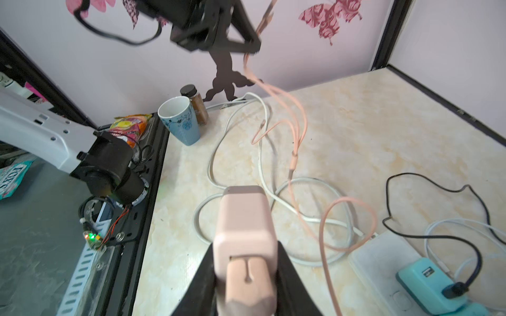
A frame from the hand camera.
After turning the image 90 degrees counterclockwise, is the bottle at (188, 90) above or below the small white power strip at (385, 255)?
below
Pulled directly away from the camera, would the bottle at (188, 90) lead the way ahead of the small white power strip at (385, 255)?
yes
Does nudging the cup at (173, 119) on its left side, as the camera sees it, move it farther or closer, relative to the small white power strip at (385, 255)?
closer
Sorting items by how far they are from the camera, farthest first, does the small white power strip at (385, 255) come after the bottle at (188, 90)?
yes
Turn the image a quarter turn counterclockwise. Which of the small white power strip at (385, 255) or the cup at (173, 119) would then be further right?
the small white power strip
